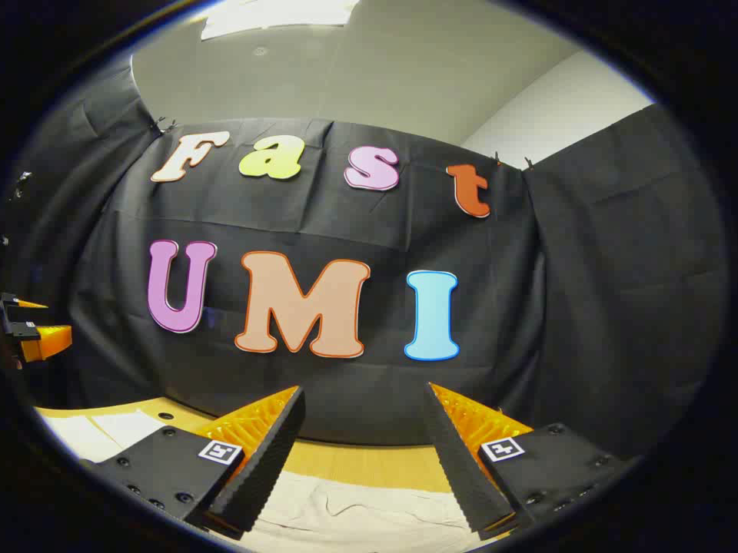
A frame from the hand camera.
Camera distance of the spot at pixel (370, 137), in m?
Roughly 0.889m.
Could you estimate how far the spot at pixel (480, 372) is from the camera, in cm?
Estimated at 67.4cm.
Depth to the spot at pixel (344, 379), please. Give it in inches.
Around 25.1in.
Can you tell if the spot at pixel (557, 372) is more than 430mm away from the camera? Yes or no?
yes
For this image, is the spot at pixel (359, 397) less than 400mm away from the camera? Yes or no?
no
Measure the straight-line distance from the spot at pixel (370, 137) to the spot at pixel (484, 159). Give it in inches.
I get 21.2in.
